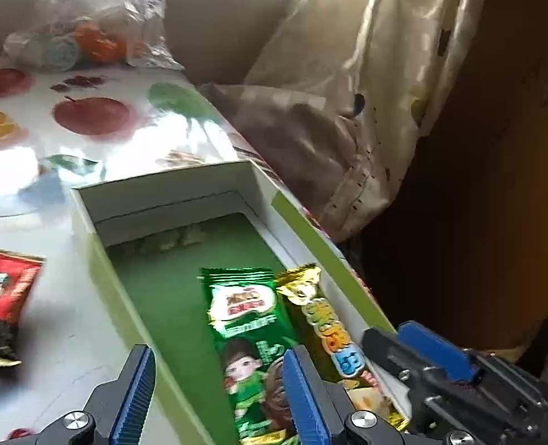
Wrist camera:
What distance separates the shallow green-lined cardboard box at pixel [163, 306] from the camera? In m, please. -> Around 0.193 m
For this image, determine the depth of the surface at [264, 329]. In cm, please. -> Around 19.4 cm
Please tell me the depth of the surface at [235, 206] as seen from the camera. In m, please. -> Around 0.284 m
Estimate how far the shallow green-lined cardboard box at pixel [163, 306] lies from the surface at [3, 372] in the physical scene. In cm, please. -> Around 10.3 cm
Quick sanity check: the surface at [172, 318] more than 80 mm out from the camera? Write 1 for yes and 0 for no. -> 1
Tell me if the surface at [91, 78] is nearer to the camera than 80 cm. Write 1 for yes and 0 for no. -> 1
